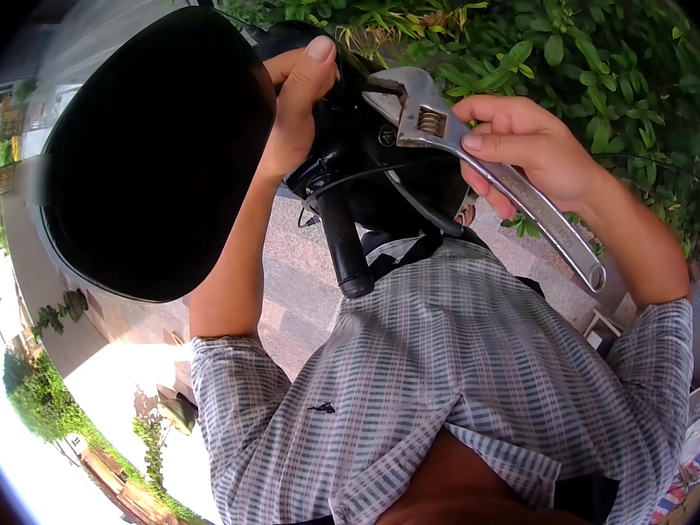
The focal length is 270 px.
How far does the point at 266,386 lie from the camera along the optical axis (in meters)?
0.261

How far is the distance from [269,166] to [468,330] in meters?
0.238

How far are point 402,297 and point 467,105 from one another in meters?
0.226

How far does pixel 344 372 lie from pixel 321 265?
131.2 cm

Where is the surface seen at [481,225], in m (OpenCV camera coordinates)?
(0.680, -0.197, 1.272)

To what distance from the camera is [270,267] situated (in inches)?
65.14

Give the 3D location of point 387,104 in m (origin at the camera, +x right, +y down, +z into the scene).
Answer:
(0.029, -0.128, 0.190)

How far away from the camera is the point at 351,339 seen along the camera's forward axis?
27.3 centimetres

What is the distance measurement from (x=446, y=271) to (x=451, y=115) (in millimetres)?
202

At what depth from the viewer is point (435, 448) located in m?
0.149

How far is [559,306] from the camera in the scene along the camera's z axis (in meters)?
1.338

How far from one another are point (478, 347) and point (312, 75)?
0.255 metres

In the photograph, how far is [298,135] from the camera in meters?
0.162

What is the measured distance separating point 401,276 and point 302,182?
174 mm

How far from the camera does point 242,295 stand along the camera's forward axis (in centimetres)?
27.3

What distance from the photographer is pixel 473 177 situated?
0.196 metres

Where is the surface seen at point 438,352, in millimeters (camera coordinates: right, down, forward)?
(80, 83, 228)

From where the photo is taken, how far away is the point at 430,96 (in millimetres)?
183
